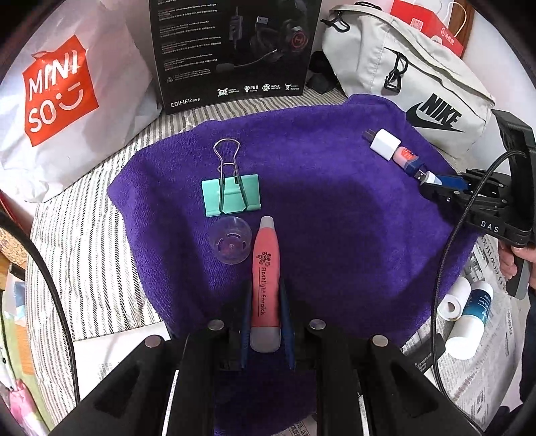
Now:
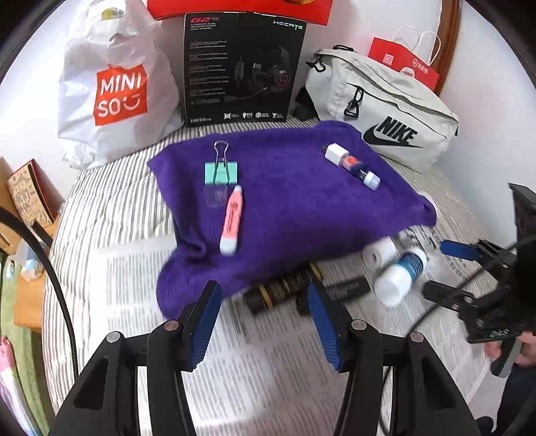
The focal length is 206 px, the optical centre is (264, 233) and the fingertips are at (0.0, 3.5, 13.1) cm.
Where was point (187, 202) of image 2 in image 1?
[179, 257]
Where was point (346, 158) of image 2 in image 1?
[399, 150]
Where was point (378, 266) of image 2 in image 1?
[454, 316]
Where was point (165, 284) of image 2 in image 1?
out of view
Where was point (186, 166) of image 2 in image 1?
[170, 189]
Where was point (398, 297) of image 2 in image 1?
[471, 351]
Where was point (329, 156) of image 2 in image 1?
[377, 147]
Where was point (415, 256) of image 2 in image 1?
[484, 293]
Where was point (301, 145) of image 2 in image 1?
[336, 131]
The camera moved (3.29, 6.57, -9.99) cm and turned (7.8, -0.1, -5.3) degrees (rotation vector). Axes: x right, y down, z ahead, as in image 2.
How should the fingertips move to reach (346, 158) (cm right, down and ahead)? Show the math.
Match in image 1: (399, 150)
Lens distortion: too large to triangulate
Estimated depth ≈ 30.1 cm
Right of the camera ≈ 13.4 cm
Down from the camera ≈ -12.1 cm
Offset = (right, down, depth) − fingertips = (13.4, -12.1, 30.1) − (0.0, 3.5, 13.1) = (13.4, -15.6, 17.0) cm
Is that point where the fingertips would close? no
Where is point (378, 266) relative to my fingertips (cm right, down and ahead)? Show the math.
Match in image 1: (454, 316)
Lens distortion: too large to triangulate
Estimated depth ≈ 19.7 cm
Right of the camera ≈ 12.2 cm
Down from the camera ≈ 3.6 cm
Offset = (right, down, depth) − fingertips = (12.2, 3.6, 19.7) − (0.0, 3.5, 13.1) = (12.2, 0.1, 6.6) cm
Is that point where the fingertips would close? no
